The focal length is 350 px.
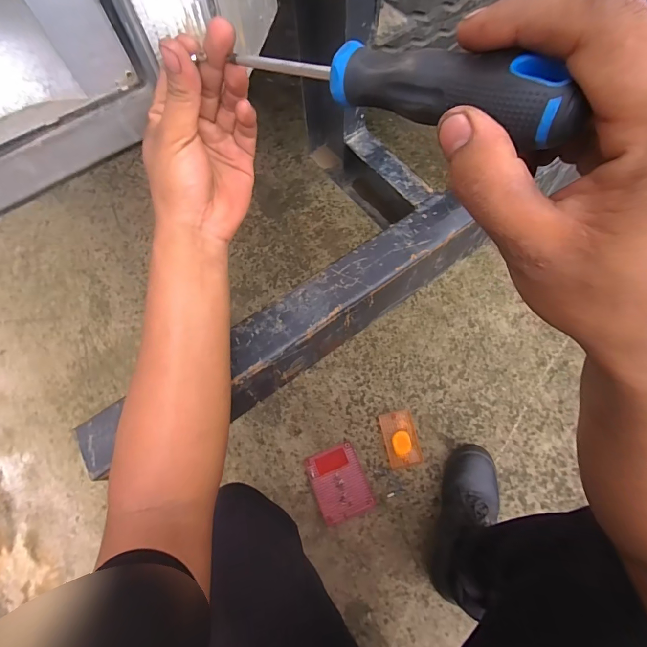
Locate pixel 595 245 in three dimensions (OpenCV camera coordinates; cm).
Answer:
(9.3, -2.7, 12.0)

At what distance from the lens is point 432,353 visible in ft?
2.934

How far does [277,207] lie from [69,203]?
65.0cm

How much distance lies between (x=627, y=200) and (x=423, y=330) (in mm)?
829

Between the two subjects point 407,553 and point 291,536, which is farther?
point 407,553

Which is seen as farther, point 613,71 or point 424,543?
point 424,543

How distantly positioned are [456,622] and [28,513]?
0.945m

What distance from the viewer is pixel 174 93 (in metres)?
0.236

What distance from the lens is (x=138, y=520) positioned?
271mm

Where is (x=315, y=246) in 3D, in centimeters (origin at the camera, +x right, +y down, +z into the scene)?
(-2.3, -22.4, 102.4)

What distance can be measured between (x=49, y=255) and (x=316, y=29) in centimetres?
100.6

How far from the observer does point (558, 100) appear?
116 mm

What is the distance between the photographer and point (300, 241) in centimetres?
103.5

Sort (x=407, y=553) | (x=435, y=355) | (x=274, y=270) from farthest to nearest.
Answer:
(x=274, y=270), (x=435, y=355), (x=407, y=553)

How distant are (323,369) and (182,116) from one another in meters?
0.707

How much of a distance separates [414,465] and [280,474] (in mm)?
306

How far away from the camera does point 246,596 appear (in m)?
0.469

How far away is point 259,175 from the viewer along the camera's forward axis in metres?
1.108

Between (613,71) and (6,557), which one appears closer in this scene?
(613,71)

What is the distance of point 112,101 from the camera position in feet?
0.887

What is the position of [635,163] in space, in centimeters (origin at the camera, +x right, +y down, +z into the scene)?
(9.5, -4.9, 10.7)

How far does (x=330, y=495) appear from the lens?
78.3 cm

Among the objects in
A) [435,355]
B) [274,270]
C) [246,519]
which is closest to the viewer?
[246,519]
